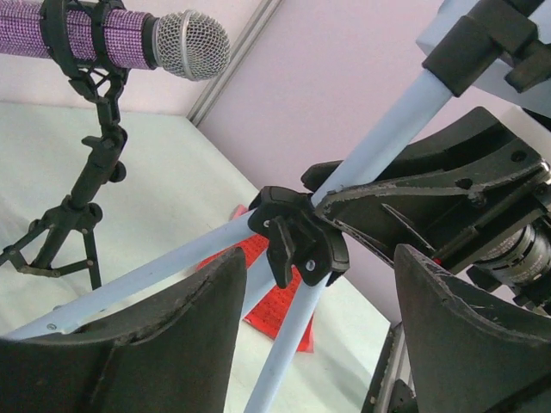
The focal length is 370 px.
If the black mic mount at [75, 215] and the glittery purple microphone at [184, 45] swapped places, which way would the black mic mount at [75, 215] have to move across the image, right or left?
Right.
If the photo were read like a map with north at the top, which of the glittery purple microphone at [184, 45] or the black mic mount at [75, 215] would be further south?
The black mic mount.
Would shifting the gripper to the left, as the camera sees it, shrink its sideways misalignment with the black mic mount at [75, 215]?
Yes.
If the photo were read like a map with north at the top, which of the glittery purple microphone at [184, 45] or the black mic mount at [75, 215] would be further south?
The black mic mount.
